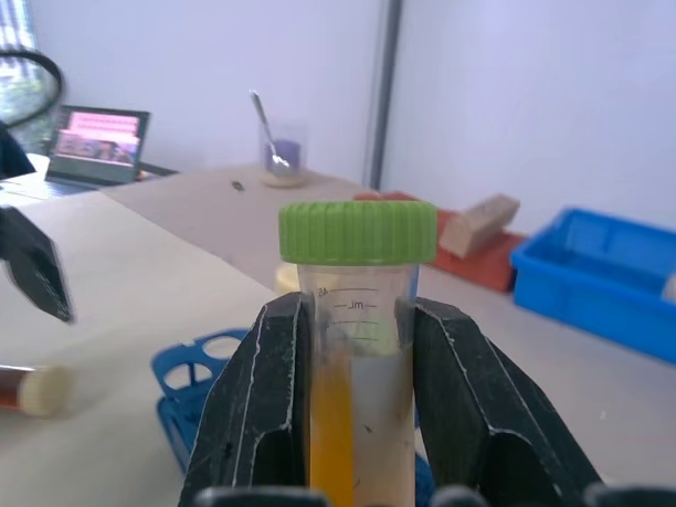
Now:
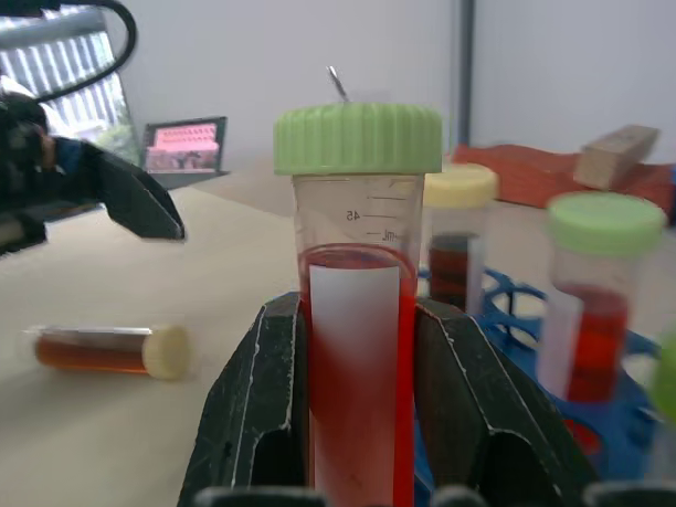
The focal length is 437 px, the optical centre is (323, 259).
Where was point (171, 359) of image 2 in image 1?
[48, 397]
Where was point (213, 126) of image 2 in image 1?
[135, 120]
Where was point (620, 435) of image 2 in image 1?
hidden
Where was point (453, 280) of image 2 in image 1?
hidden
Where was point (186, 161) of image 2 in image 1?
[101, 151]
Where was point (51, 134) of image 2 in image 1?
out of view
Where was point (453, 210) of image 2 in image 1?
hidden
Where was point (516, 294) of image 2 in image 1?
hidden
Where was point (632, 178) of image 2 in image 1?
[487, 249]
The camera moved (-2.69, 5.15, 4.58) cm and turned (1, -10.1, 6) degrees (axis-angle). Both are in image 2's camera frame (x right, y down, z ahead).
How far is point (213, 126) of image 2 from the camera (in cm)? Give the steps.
Same point in image 1: (135, 120)
Lens distortion: small
Without the rotation = (135, 120) rotated by (-1, 10.1, -6) degrees = (209, 151)
Disparity in y = 151 − 126 = 25 px
Pixels from centre = 151 − 259 = -108 px
Depth = (focal length × move down − pixels from centre × move ahead) ÷ disparity = (437 × 5.15 − (-108) × 4.58) ÷ 25 = (2250.55 − (-494.64)) ÷ 25 = 2745.19 ÷ 25 = 109.8 cm
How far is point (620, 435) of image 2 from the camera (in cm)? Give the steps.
Same point in image 1: hidden, so can't triangulate
Depth by eye ≈ 15.3 cm
